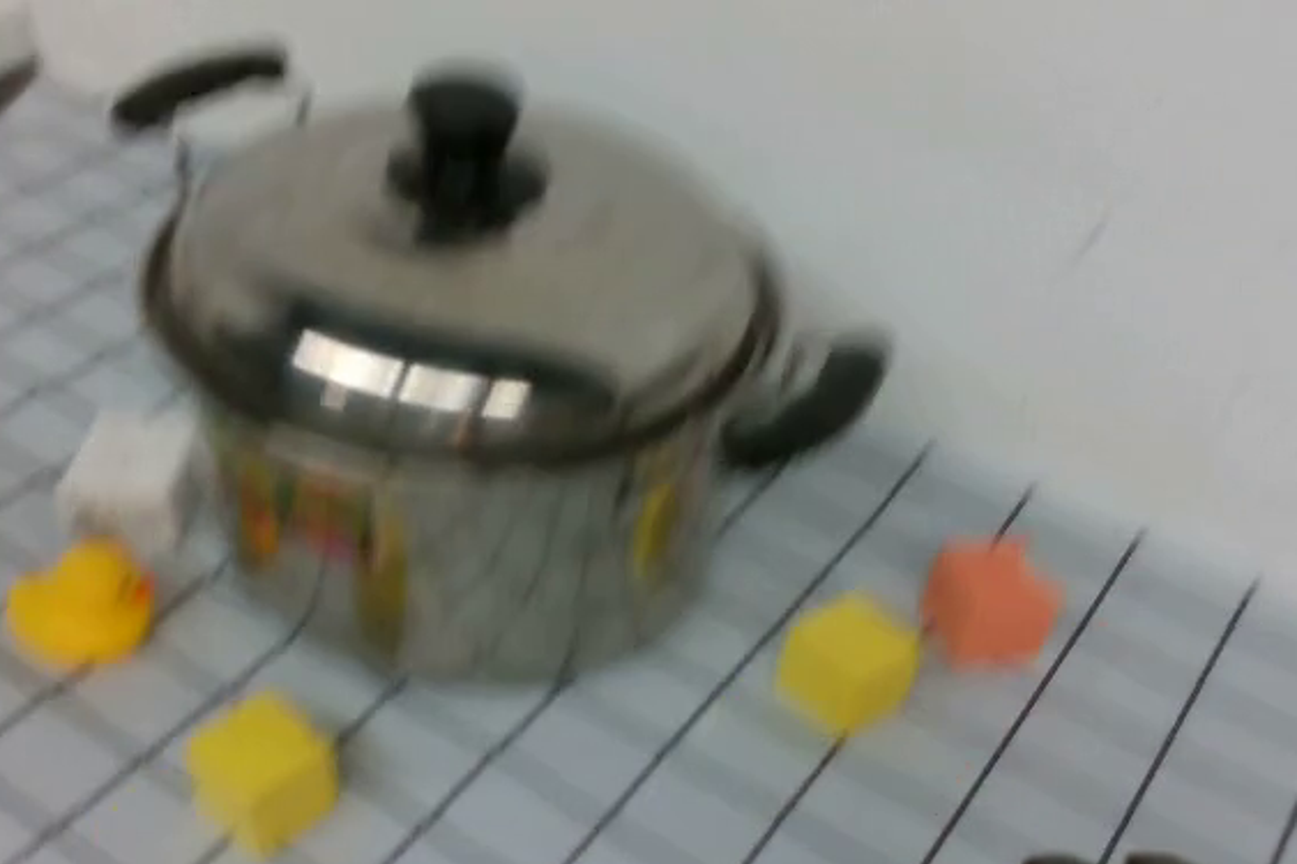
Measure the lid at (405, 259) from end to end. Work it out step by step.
Real span ≈ 20.3 cm
Endpoints: (169, 238), (756, 291)
Apparent span = √((756 - 169)² + (291 - 238)²) = 589 px
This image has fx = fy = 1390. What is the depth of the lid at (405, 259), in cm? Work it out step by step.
Distance from the camera = focal length × real span / apparent span = 1390 × 20.3 / 589 = 47.9 cm
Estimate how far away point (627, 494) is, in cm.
46.2
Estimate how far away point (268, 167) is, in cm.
49.1
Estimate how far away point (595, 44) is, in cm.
62.6
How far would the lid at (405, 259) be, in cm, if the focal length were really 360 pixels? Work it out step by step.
Distance from the camera = focal length × real span / apparent span = 360 × 20.3 / 589 = 12.4 cm
